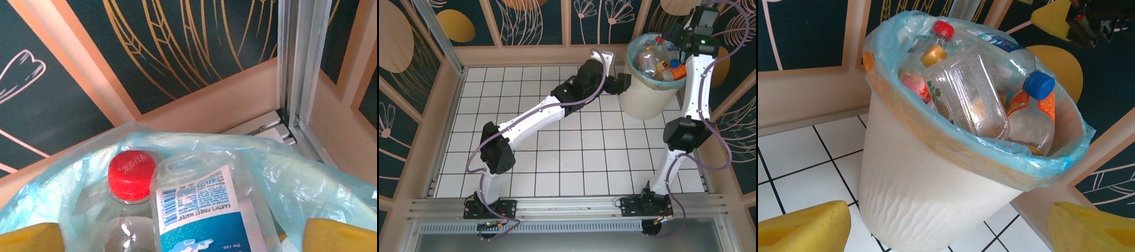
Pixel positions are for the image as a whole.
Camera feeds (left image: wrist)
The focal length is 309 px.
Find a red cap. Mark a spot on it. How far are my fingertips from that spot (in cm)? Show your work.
Where the fingertips would meet: pixel (181, 237), depth ~ 9.3 cm
Red cap: pixel (132, 173), depth ~ 18.4 cm
Forward = object depth - fingertip depth = 18.4 - 9.3 = 9.1 cm
Right of the fingertips ~ -2.8 cm
Down from the fingertips ~ -0.5 cm
Distance = sqrt(forward**2 + right**2 + down**2) = sqrt(9.1**2 + (-2.8)**2 + (-0.5)**2) = 9.5 cm
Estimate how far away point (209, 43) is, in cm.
37.4
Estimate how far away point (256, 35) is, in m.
0.389
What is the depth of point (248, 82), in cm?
46.0
